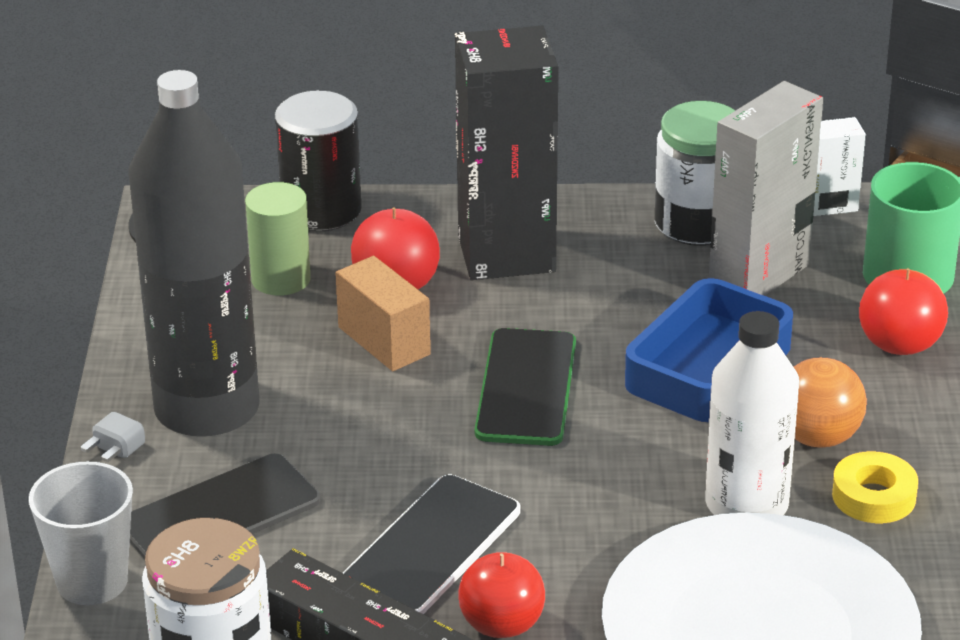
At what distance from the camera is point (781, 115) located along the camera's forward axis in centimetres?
212.8

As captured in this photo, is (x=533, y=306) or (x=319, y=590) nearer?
(x=319, y=590)

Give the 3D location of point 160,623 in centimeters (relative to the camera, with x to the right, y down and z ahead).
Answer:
(-22.4, 21.3, 177.1)

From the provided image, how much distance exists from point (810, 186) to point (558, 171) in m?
1.937

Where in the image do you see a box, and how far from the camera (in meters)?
(765, 189), 2.142 meters

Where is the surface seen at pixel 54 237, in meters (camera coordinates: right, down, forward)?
(-0.672, -0.130, 3.980)

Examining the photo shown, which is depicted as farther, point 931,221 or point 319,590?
point 931,221

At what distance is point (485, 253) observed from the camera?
222.4 centimetres

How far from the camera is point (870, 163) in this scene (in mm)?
4136

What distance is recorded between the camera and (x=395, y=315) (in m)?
2.101

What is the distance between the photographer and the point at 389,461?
203.5cm

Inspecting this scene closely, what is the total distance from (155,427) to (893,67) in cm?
194.6

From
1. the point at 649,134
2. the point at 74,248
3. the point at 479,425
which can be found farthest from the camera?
the point at 649,134

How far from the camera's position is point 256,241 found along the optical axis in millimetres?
2198

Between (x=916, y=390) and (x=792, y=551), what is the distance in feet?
0.813

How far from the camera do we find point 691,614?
6.167 feet

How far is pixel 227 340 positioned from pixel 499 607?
0.344m

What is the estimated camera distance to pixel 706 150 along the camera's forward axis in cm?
221.9

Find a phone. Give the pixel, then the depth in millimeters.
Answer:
(526,387), 2099 millimeters
